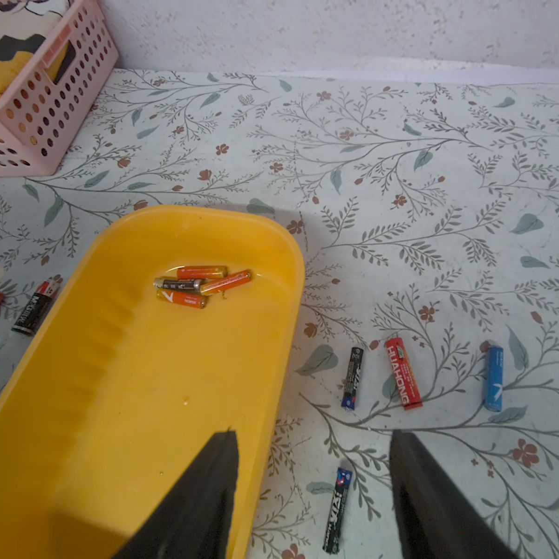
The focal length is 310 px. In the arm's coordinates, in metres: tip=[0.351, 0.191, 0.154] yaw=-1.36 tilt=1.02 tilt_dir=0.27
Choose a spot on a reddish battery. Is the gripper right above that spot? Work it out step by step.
Reddish battery: at (411, 398)
Going straight down, the gripper lands at: (333, 467)
Error right in the picture ≈ 0.055 m
Error up in the picture ≈ 0.039 m
Picture right, in the arm's axes = (cos(yaw), sin(yaw)) = (cos(-1.36), sin(-1.36)) = (0.209, -0.978)
Picture up, in the arm's axes = (-sin(yaw), cos(yaw)) = (0.978, 0.209)
Move = error right × picture right + error up × picture up = 0.055 × (0.209, -0.978) + 0.039 × (0.978, 0.209) = (0.050, -0.046) m
Goal = tip + move = (0.351, 0.191) + (0.050, -0.046) = (0.401, 0.145) m
Length of the move = √(0.050² + (-0.046)²) = 0.068 m
Lined up (within 0.02 m)? 0.068 ≥ 0.02, so no
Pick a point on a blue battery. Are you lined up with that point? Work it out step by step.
Blue battery: at (494, 354)
Going straight down, the gripper lands at: (333, 467)
Error right in the picture ≈ 0.122 m
Error up in the picture ≈ 0.068 m
Picture right, in the arm's axes = (cos(yaw), sin(yaw)) = (cos(-1.36), sin(-1.36)) = (0.209, -0.978)
Picture up, in the arm's axes = (-sin(yaw), cos(yaw)) = (0.978, 0.209)
Move = error right × picture right + error up × picture up = 0.122 × (0.209, -0.978) + 0.068 × (0.978, 0.209) = (0.092, -0.105) m
Goal = tip + move = (0.351, 0.191) + (0.092, -0.105) = (0.443, 0.086) m
Length of the move = √(0.092² + (-0.105)²) = 0.140 m
Lined up (within 0.02 m)? 0.140 ≥ 0.02, so no
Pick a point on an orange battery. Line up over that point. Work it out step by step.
Orange battery: at (178, 297)
Going straight down, the gripper lands at: (333, 467)
Error right in the picture ≈ -0.130 m
Error up in the picture ≈ 0.117 m
Picture right, in the arm's axes = (cos(yaw), sin(yaw)) = (cos(-1.36), sin(-1.36)) = (0.209, -0.978)
Picture up, in the arm's axes = (-sin(yaw), cos(yaw)) = (0.978, 0.209)
Move = error right × picture right + error up × picture up = -0.130 × (0.209, -0.978) + 0.117 × (0.978, 0.209) = (0.087, 0.152) m
Goal = tip + move = (0.351, 0.191) + (0.087, 0.152) = (0.438, 0.343) m
Length of the move = √(0.087² + 0.152²) = 0.175 m
Lined up before the move (within 0.02 m)? 0.175 ≥ 0.02, so no
